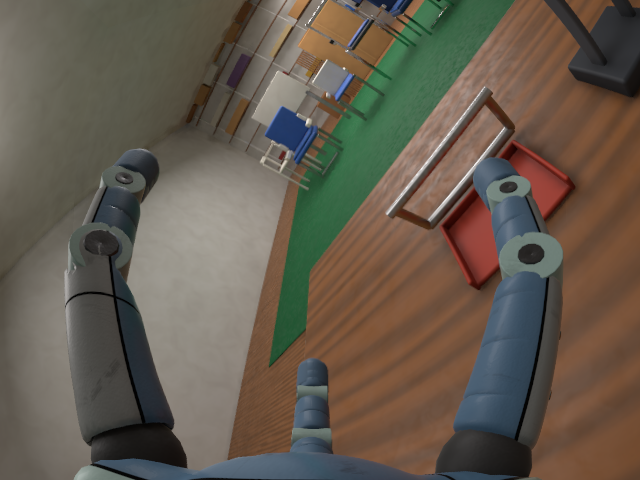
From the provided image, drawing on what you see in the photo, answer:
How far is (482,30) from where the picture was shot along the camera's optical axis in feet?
6.86

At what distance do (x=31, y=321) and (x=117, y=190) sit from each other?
4.33 metres

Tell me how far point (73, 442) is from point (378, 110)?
17.592 ft

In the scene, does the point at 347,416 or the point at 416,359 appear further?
the point at 347,416

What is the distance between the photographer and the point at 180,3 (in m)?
3.74

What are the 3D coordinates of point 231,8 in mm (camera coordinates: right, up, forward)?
(-2110, 5521, 5869)

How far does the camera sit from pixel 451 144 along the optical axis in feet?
1.14

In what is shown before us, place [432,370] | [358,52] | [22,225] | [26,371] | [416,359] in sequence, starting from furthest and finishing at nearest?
[358,52] → [22,225] → [26,371] → [416,359] → [432,370]

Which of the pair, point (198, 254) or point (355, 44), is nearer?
point (355, 44)

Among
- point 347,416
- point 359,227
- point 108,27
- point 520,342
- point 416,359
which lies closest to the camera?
point 520,342

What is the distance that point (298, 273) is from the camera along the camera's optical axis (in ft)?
12.18

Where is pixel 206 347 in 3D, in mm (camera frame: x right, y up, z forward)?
(-1547, -1465, 3923)

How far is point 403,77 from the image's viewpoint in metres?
3.57

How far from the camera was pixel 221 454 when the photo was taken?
291.4 cm

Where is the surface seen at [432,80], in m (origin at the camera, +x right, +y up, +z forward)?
(1.098, 1.557, 2.661)

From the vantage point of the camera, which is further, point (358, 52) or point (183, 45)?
point (358, 52)

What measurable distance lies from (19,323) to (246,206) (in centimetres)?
525.2

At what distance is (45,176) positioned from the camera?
2922mm

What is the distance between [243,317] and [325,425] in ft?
15.87

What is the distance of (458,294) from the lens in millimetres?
358

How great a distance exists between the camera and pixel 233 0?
18.448 ft

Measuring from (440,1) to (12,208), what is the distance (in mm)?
6591

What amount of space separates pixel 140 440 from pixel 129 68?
17.425 ft
